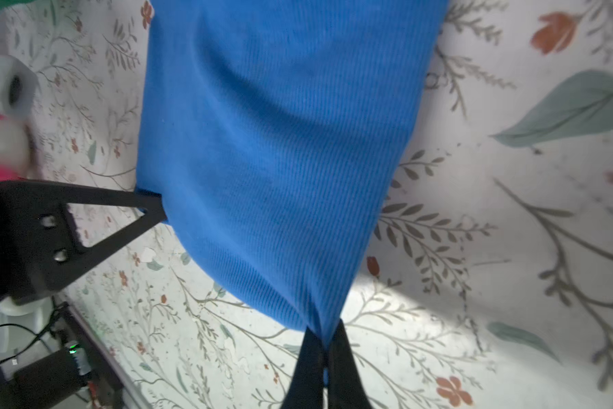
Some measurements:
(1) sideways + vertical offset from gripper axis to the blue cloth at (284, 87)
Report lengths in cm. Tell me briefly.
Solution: You'd move 1.7 cm left and 8.3 cm up.
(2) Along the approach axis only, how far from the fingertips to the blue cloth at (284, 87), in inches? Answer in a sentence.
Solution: The axial distance from the jaws to the blue cloth at (284, 87) is 2.0 in.
